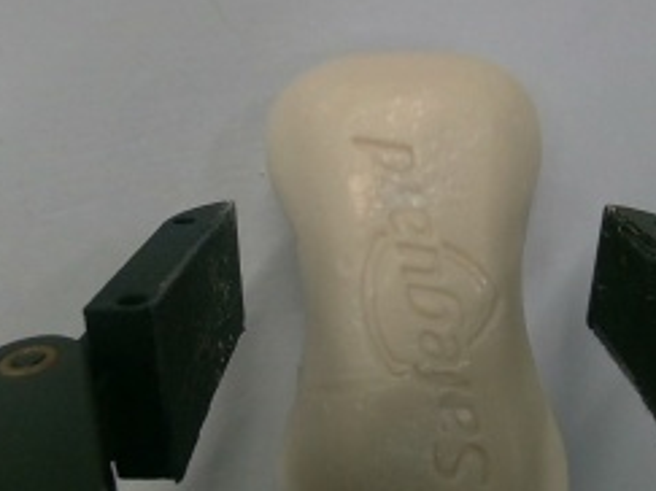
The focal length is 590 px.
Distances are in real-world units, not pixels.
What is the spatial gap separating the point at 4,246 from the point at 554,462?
4.59 inches

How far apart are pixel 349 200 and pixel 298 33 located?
0.181 feet

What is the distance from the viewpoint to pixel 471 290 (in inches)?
3.59

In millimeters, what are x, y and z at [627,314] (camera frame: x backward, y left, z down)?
(-89, -48, 11)

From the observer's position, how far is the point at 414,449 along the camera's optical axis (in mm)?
89

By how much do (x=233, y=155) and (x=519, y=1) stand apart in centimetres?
7.3

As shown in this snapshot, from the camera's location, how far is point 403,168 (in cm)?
9.3

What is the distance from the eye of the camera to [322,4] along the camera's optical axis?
0.132 meters

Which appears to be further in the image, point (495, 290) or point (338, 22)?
point (338, 22)

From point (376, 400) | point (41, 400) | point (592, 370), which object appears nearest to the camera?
point (41, 400)

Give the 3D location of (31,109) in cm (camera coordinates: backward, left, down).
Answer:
(-13.2, 6.3, -2.9)

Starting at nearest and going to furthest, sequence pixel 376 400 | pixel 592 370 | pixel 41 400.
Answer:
1. pixel 41 400
2. pixel 376 400
3. pixel 592 370

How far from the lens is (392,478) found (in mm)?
89

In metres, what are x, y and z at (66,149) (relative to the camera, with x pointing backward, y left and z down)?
(-0.131, 0.056, -0.020)

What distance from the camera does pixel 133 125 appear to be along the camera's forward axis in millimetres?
131

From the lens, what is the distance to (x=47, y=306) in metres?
0.126

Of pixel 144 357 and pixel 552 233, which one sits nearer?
pixel 144 357

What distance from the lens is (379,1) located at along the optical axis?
0.131 m

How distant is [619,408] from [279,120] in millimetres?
92

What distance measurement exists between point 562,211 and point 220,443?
8.8cm

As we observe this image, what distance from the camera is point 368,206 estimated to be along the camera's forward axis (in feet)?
0.307

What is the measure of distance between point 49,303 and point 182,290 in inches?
2.36

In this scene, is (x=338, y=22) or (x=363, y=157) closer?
(x=363, y=157)
